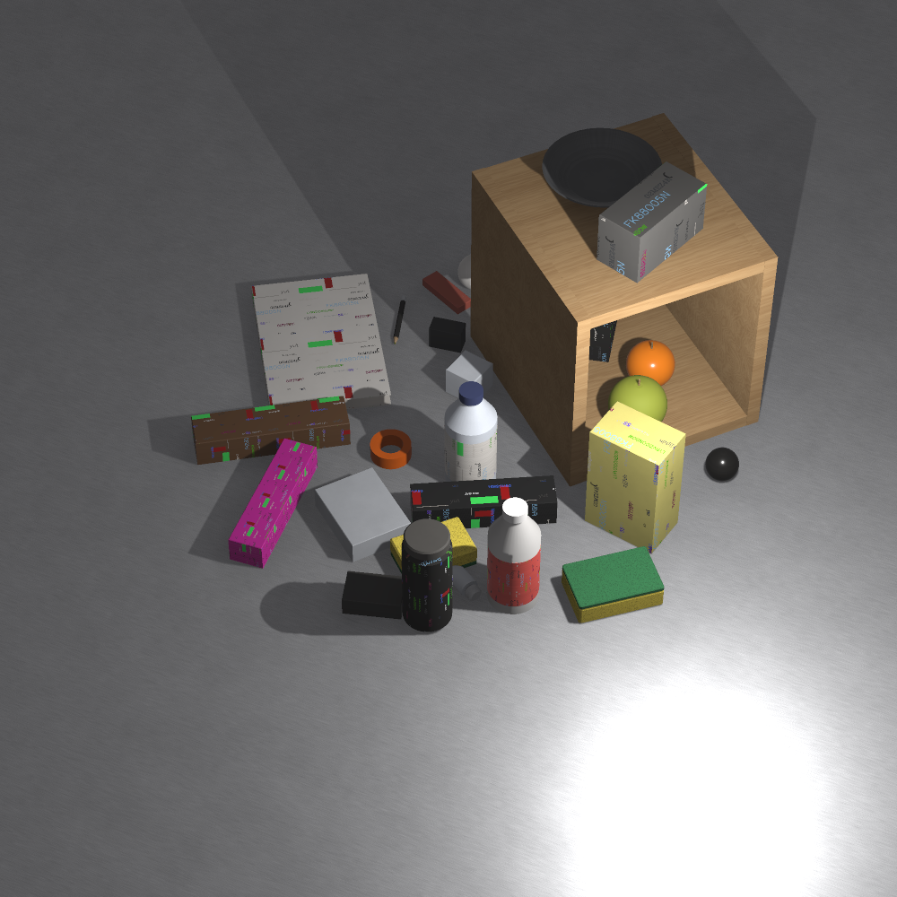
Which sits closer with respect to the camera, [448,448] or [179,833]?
[179,833]

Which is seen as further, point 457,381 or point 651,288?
point 457,381

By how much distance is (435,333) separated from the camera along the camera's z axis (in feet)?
11.877

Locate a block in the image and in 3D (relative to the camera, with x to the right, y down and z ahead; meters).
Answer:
(447,335), at (-0.002, -0.150, 3.617)

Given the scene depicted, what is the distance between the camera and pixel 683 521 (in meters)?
3.432

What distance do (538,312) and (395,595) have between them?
0.392 m

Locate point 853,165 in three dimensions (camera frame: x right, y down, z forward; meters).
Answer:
(0.575, -0.402, 3.890)

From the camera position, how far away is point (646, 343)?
11.614ft

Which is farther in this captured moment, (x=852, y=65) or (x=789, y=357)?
(x=852, y=65)

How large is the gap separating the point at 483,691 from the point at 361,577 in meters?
0.216

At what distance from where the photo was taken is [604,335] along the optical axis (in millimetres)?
3562

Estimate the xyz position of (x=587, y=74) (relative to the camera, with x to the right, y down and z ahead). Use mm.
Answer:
(205, -550, 4029)

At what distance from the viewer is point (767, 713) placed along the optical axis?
322.7 centimetres

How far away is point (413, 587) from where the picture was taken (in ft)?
10.664

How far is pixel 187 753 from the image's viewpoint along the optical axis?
3.188m

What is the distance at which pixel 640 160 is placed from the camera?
3.440m

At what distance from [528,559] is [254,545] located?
1.135 ft

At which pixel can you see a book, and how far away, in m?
(321, 342), 3.621 m

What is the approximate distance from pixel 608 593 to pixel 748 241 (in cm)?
46.4
